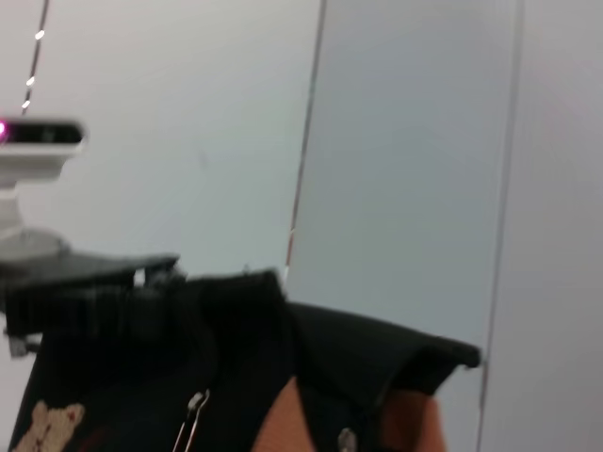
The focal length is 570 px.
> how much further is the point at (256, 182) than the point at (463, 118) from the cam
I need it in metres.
0.236 metres
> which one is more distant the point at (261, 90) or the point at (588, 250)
the point at (261, 90)
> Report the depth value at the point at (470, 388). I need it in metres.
0.571 metres
